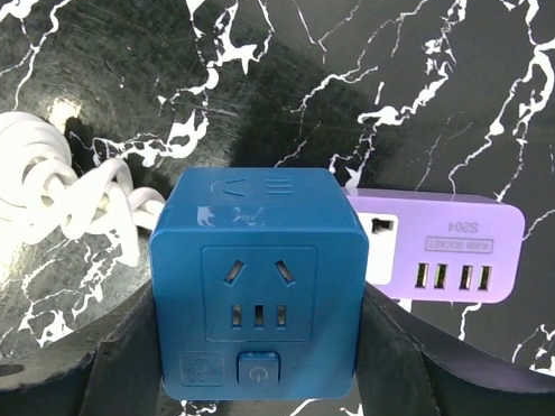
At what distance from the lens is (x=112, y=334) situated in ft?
0.303

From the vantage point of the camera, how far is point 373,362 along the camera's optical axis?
0.110m

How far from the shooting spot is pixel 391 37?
226 millimetres

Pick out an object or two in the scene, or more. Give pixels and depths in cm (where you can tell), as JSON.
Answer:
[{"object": "white coiled cord", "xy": [25, 192]}, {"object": "blue cube adapter", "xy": [258, 248], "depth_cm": 11.5}, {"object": "purple USB strip", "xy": [451, 237], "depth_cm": 20.9}]

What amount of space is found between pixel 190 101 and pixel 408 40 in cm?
11.5

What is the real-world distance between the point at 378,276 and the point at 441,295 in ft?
0.109

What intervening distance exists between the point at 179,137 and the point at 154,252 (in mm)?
131

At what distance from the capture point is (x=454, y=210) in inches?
8.17

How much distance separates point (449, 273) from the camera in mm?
212

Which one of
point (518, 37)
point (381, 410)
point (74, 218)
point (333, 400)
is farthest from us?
point (333, 400)

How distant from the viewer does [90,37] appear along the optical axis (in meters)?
0.227

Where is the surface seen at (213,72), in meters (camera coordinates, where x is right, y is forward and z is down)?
(-0.033, 0.229, -0.070)

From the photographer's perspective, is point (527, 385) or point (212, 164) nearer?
point (527, 385)

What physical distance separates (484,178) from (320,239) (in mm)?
158

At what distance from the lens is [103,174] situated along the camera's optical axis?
0.194 m

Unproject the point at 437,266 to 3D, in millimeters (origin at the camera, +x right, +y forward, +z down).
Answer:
(77, 212, 28)

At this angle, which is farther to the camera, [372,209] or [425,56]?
[425,56]

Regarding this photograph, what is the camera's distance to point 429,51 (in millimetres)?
227
